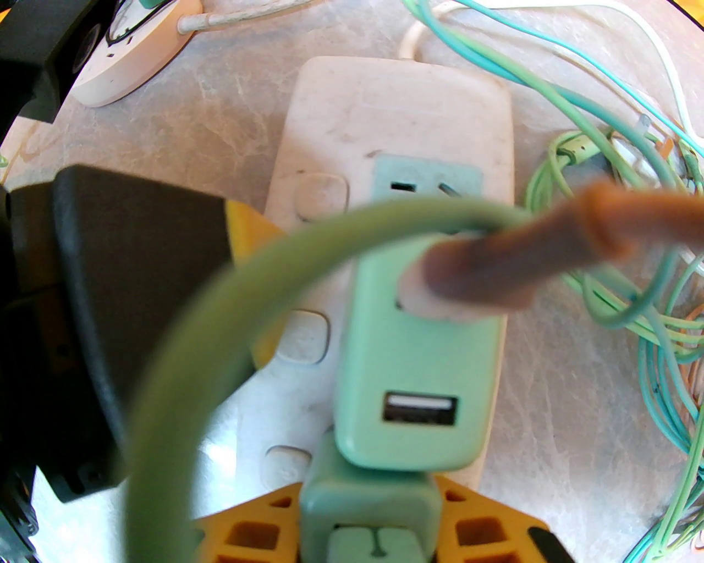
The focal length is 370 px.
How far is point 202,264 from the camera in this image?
0.064m

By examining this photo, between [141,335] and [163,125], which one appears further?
[163,125]

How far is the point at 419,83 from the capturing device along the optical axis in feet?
0.363

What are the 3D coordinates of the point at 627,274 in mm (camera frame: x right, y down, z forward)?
(124, -11, 131)

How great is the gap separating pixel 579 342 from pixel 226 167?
169 mm

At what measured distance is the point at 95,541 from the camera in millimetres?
133

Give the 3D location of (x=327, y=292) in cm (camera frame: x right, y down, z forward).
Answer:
(-0.7, -0.2, 10.7)

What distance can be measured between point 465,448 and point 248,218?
0.063 meters

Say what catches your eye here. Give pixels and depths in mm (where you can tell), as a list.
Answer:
- smaller green plug block (370,507): 57 mm
- strip (396,115): 110 mm
- thick green cable (181,341)
- pale green USB adapter (417,374): 64 mm
- tan cable (495,269)

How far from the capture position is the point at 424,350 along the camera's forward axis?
64mm

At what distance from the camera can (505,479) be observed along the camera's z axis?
0.128 m

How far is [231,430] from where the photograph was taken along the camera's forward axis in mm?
135

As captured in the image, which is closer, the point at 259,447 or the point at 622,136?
the point at 259,447

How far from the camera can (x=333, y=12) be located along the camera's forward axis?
15.4cm

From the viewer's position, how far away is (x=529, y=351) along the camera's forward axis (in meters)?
0.133

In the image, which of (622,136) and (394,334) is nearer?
(394,334)
